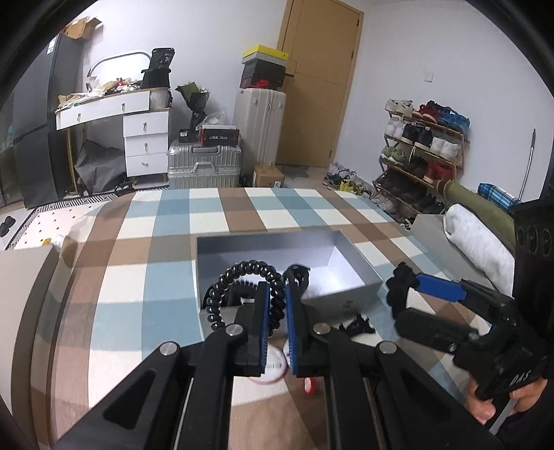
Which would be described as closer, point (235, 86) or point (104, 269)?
point (104, 269)

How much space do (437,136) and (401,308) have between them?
5.066ft

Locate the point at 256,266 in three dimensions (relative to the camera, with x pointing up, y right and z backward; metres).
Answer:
(-0.019, -0.014, -0.136)

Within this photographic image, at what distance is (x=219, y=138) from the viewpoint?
117.0 cm

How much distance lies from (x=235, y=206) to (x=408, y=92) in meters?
1.879

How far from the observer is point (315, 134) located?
2104 millimetres

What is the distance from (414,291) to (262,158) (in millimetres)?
1463

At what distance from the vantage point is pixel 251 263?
136 millimetres

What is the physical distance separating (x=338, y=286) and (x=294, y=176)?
5.916 ft

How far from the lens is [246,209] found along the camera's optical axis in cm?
40.7

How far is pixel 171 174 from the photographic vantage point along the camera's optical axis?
45.68 inches

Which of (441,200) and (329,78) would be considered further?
(329,78)

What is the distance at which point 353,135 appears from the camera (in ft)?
6.595

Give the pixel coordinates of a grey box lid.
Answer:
[24, 270]

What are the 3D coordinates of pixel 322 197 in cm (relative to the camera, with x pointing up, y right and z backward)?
(10.0, 11.5, -52.7)

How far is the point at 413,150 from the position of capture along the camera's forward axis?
1179mm

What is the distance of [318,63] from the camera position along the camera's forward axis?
1.602m

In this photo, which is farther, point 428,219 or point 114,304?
point 428,219

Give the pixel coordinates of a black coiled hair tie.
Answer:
(236,274)
